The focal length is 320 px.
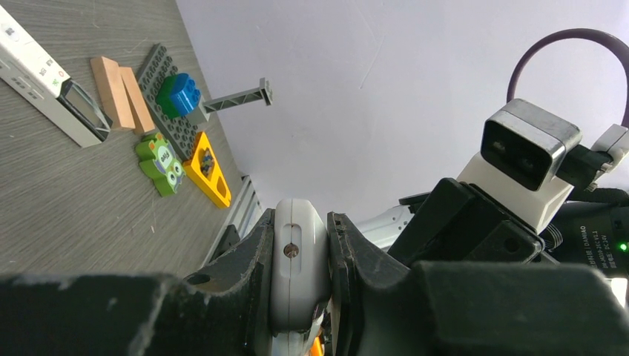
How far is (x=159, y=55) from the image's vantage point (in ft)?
1.49

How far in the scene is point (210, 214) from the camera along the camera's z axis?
51.9 centimetres

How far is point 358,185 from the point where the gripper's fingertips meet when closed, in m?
0.65

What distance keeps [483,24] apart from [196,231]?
67.1 centimetres

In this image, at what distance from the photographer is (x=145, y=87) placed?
0.40m

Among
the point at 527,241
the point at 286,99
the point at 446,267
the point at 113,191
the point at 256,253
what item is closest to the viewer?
the point at 446,267

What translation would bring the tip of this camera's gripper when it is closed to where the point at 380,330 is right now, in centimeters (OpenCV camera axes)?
(1.4, 0.7, -9.7)

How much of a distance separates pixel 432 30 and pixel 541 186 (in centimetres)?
56.9

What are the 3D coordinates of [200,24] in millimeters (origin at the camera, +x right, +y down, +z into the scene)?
(-227, -307, 635)

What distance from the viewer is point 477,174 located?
0.699 ft

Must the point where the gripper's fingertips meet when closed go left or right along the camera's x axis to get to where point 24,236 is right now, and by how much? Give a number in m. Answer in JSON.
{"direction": "left", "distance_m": 0.199}

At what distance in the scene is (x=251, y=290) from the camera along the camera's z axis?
2.71 inches

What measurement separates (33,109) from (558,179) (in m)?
0.37

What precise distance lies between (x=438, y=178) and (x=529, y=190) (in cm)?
61.2

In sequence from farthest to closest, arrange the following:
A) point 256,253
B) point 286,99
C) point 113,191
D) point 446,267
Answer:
point 286,99
point 113,191
point 256,253
point 446,267

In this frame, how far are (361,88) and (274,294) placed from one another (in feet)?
2.12

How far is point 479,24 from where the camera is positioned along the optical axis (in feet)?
2.12

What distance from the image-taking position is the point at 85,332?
0.099 ft

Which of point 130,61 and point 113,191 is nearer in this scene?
point 113,191

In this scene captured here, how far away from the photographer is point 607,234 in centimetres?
21.1

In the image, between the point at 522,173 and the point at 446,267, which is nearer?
the point at 446,267

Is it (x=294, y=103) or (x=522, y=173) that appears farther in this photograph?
(x=294, y=103)

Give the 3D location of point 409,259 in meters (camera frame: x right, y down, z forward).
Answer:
(0.059, 0.050, 0.199)

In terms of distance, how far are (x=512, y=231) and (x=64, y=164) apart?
1.103ft

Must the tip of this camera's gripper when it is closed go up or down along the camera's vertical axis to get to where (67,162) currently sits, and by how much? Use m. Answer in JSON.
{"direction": "up", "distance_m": 0.033}

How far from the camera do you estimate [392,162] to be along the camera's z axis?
761mm

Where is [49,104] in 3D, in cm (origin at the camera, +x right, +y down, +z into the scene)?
(-21.0, -5.8, 25.0)
